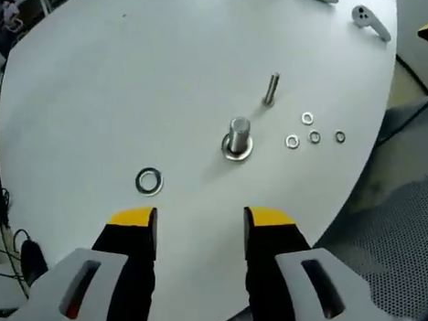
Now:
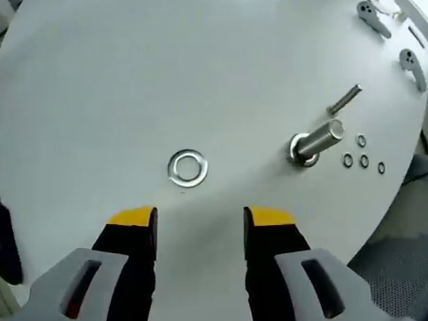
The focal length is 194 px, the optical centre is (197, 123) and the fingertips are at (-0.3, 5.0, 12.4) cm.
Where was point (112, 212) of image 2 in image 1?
[111, 214]
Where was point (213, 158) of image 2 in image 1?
[166, 169]
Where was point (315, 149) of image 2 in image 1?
[236, 144]
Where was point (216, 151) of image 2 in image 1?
[167, 164]
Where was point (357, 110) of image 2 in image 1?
[299, 90]
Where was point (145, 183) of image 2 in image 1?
[123, 198]
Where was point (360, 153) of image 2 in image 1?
[308, 131]
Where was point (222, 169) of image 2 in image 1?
[174, 177]
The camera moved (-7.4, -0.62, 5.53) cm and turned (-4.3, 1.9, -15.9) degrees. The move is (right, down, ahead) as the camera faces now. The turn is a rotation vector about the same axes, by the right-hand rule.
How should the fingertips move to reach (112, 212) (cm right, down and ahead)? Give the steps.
Same point in image 1: (111, 214)
Lens distortion: too large to triangulate
Depth ≈ 15.5 cm
Right of the camera ≈ -7.9 cm
Down from the camera ≈ 8.3 cm
Offset = (right, down, depth) − fingertips = (-7.9, 8.3, 15.5) − (-0.3, 5.0, 12.4) = (-7.6, 3.3, 3.1) cm
Would the fingertips close on that exact spot? no
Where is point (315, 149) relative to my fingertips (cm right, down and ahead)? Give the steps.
Same point in image 1: (236, 144)
Lens distortion: too large to triangulate
Depth ≈ 14.5 cm
Right of the camera ≈ 10.2 cm
Down from the camera ≈ 2.3 cm
Offset = (right, down, depth) − fingertips = (10.2, 2.3, 14.5) − (-0.3, 5.0, 12.4) = (10.5, -2.7, 2.1) cm
Would the fingertips close on that exact spot? no
